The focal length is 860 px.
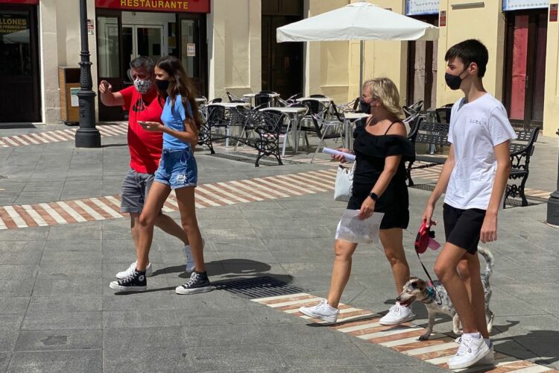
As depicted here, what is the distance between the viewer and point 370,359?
5.12 metres

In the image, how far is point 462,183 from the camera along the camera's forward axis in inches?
188

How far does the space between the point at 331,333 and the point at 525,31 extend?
1500 centimetres

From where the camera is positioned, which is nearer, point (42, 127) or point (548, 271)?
point (548, 271)

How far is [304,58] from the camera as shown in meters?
23.1

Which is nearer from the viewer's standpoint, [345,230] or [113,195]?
[345,230]

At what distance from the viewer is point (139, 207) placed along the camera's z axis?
6.82m

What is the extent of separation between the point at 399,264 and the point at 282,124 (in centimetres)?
875

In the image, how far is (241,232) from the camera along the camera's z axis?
8820 millimetres

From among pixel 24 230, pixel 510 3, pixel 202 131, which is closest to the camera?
pixel 24 230

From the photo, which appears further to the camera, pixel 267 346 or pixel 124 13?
pixel 124 13

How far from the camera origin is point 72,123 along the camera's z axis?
63.0ft

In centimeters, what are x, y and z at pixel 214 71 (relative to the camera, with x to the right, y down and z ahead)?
(-163, -287, 2155)

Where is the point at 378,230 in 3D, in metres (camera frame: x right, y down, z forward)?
(0.65, 0.29, 5.62)

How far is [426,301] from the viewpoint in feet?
17.3

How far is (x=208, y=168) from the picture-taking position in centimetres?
1323

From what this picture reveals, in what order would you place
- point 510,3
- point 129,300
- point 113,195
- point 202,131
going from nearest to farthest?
point 129,300
point 113,195
point 202,131
point 510,3

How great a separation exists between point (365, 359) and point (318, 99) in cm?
1303

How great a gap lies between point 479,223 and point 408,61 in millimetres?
18289

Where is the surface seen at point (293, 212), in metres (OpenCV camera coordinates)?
(0.16, 0.30, 9.87)

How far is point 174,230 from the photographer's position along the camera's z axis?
7.06m

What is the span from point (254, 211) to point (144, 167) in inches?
131

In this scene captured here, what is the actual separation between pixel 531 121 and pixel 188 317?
1467cm
